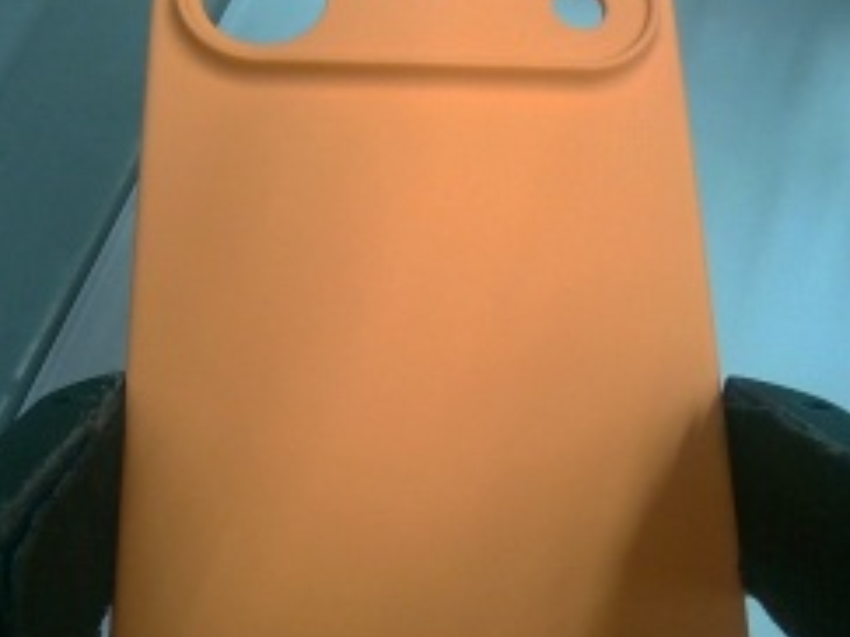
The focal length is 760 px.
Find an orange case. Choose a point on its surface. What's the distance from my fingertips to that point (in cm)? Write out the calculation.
Where the fingertips would meet: pixel (425, 421), depth ≈ 11.4 cm
Orange case: pixel (428, 610), depth ≈ 8.6 cm
Ahead = object depth - fingertip depth = 8.6 - 11.4 = -2.8 cm
Right of the fingertips ≈ -0.2 cm
Down from the fingertips ≈ 2.0 cm
Distance = sqrt(ahead^2 + right^2 + down^2) = sqrt((-2.8)^2 + (-0.2)^2 + 2.0^2) = 3.4 cm
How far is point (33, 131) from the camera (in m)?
0.181
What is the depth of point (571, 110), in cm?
9.8
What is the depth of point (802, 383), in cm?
18.3
